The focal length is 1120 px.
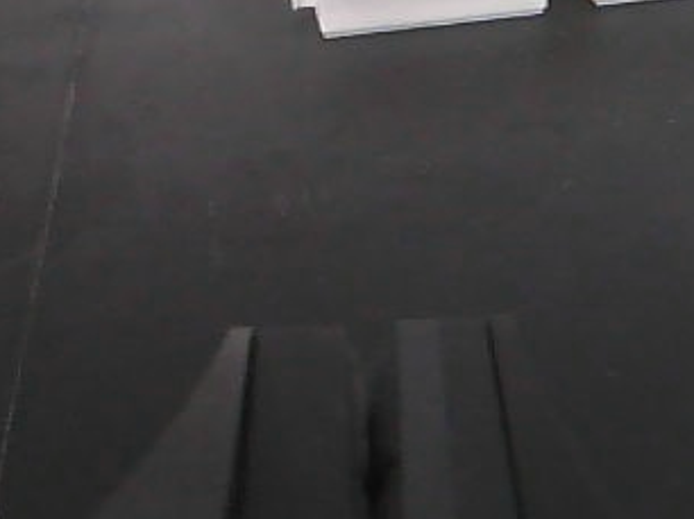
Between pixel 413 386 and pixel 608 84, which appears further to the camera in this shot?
pixel 608 84

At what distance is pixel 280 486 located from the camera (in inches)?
3.63

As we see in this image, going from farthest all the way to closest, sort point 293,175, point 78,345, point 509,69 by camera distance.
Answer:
point 509,69, point 293,175, point 78,345

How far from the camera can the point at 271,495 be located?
3.60 inches

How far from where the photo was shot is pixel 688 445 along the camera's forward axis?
34.6cm

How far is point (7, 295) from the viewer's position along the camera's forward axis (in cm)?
43.6

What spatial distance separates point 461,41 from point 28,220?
0.833ft

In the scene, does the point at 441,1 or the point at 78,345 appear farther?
the point at 441,1

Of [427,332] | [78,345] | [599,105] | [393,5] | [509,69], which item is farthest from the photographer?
[393,5]

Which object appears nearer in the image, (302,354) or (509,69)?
(302,354)

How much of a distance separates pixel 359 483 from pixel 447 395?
1.3 cm

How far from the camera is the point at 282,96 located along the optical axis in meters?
0.561

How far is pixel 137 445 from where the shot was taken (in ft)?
1.195

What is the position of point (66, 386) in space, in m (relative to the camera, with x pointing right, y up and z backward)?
(-0.095, -0.043, -0.390)

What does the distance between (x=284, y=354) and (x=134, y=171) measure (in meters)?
0.412

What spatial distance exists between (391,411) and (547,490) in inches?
0.63

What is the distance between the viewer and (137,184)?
500mm

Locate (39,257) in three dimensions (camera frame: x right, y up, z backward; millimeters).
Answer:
(-124, 1, -456)

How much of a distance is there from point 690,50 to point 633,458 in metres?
0.297

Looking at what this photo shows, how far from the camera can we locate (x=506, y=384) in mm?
102

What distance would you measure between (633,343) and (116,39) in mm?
375

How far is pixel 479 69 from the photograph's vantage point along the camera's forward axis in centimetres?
56.9

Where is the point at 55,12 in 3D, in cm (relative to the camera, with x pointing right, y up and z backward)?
(-18.1, 15.3, -68.2)
